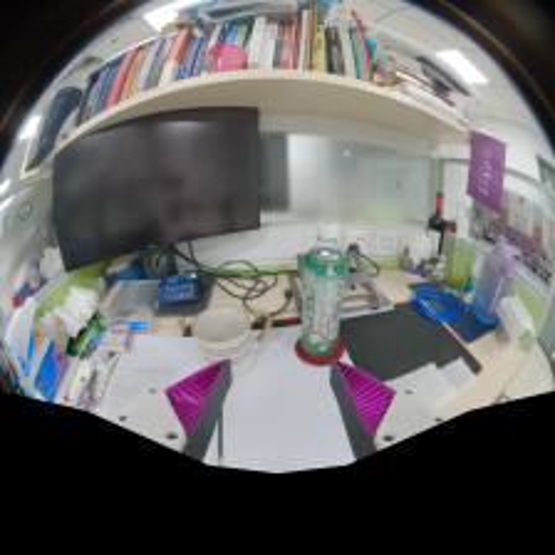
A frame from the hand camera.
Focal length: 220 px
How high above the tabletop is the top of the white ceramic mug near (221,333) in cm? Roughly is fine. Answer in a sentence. Its top is 9 cm up.
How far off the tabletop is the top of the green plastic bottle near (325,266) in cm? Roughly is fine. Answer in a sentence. Its top is 21 cm up.
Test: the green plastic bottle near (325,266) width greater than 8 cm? nope
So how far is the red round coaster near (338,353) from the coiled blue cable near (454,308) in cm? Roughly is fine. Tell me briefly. Estimated: 37 cm.
